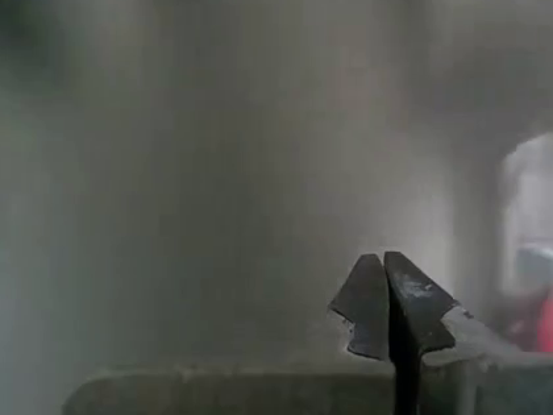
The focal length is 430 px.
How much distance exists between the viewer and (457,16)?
28.5 cm

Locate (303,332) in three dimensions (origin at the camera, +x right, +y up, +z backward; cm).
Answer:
(1.6, -7.2, -24.7)

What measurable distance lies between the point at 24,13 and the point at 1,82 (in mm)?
55

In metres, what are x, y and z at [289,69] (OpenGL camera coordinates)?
(0.009, 0.094, -0.290)

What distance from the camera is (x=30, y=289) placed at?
0.276 m

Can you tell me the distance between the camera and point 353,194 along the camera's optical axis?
263mm

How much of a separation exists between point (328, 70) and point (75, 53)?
0.579 feet

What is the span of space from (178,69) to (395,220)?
0.179 metres

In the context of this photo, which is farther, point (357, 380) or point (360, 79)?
point (360, 79)

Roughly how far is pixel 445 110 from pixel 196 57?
0.173 meters

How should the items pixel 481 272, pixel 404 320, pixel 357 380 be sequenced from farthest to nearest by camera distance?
pixel 481 272 → pixel 404 320 → pixel 357 380

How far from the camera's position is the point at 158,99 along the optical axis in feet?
0.972

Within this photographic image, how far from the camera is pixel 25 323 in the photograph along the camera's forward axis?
271 millimetres

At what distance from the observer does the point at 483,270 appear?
0.792 feet

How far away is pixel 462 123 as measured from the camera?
10.44 inches

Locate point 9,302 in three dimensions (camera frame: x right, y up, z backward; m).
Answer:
(-0.157, -0.056, -0.276)

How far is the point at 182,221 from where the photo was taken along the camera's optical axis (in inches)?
10.75

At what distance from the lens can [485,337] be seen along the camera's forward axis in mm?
62

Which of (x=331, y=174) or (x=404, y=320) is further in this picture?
(x=331, y=174)

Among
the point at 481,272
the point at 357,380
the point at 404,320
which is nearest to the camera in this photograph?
the point at 357,380

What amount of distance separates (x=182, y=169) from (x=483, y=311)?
0.669 feet

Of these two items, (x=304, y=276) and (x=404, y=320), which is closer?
(x=404, y=320)

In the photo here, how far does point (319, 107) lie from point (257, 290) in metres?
0.124
